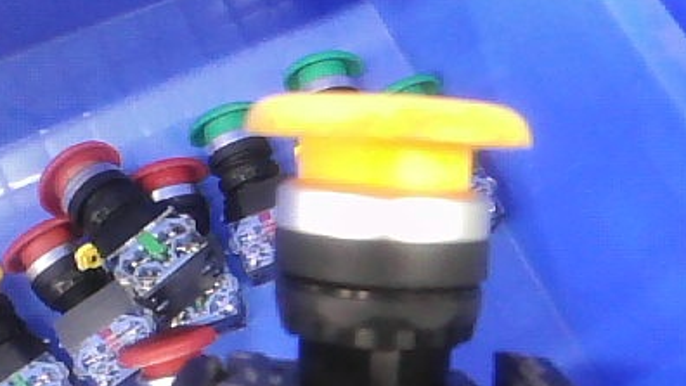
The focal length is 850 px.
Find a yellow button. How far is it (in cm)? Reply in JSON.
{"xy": [397, 144], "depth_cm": 9.9}
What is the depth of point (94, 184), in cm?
34.8
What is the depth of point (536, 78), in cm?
32.0
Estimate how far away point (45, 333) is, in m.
0.367
